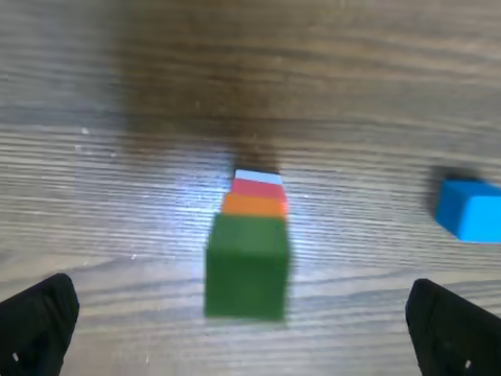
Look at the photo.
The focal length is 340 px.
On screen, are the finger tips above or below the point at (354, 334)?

above

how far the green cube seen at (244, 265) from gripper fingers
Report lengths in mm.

10 mm

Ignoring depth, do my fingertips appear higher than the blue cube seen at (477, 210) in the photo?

no

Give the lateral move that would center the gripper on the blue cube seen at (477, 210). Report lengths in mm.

120 mm to the right

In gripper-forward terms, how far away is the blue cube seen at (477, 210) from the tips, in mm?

78 mm

